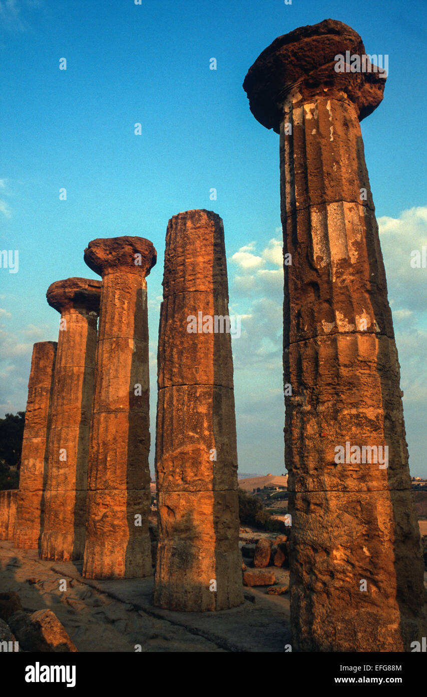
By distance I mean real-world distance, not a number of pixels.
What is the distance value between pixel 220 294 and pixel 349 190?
12.3 feet

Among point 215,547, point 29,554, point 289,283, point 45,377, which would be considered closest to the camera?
point 289,283

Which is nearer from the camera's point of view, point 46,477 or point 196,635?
point 196,635

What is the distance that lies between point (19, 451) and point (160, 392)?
22.6 meters

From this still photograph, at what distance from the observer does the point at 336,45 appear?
5754mm

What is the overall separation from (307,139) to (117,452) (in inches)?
309

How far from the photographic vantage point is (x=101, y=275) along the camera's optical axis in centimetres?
1245

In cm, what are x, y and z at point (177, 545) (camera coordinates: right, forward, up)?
(-57, 786, -313)

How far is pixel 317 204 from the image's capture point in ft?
18.1

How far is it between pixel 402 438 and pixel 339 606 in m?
1.74

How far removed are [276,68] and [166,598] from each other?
7.68 metres

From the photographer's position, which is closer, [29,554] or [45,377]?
[29,554]

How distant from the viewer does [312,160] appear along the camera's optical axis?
5.68 meters

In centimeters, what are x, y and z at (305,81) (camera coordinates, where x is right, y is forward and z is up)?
(112, 602, 324)

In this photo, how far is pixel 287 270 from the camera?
573cm

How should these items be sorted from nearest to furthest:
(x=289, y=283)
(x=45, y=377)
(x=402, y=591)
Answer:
(x=402, y=591) → (x=289, y=283) → (x=45, y=377)

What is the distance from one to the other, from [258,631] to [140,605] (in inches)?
90.8

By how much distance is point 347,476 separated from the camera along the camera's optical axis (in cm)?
475

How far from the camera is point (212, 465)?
8180 mm

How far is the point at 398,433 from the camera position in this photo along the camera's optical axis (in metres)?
5.02

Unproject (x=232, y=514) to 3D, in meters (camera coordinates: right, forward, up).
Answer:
(0.31, 8.20, -2.75)

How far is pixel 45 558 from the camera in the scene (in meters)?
13.1
